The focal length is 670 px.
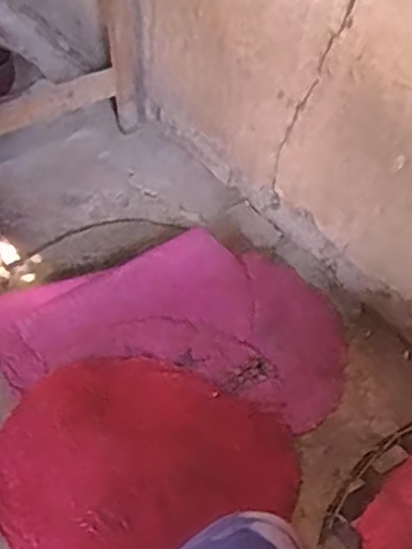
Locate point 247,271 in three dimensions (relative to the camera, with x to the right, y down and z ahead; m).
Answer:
(0.063, 0.000, 1.070)

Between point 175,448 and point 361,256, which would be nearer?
point 175,448

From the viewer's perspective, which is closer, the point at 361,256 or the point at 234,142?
the point at 361,256

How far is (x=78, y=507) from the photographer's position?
0.757 m

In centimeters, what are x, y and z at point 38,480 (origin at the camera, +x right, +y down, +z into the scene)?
(-20.5, 25.3, 78.1)

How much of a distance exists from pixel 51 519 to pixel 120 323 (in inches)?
12.78

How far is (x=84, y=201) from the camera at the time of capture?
1305 millimetres

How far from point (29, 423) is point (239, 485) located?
0.937 feet

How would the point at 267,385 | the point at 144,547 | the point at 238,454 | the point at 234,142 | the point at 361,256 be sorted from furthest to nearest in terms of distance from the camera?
the point at 234,142
the point at 361,256
the point at 267,385
the point at 238,454
the point at 144,547

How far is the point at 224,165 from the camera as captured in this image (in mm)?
1248

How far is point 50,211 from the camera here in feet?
4.218

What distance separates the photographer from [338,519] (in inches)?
18.89

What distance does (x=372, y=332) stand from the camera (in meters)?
0.993

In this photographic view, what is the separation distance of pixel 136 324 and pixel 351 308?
0.324 meters

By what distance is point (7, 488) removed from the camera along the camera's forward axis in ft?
2.545

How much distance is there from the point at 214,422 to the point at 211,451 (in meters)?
0.046

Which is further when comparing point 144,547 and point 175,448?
point 175,448

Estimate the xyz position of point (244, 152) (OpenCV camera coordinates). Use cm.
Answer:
(6.2, -20.1, 119.7)

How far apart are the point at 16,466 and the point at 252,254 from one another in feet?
1.684

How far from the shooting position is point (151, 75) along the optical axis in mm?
1341

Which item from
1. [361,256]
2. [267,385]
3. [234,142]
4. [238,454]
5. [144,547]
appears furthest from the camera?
[234,142]

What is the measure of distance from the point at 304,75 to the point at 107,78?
1.620ft

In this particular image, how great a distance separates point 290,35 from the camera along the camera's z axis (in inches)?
39.38
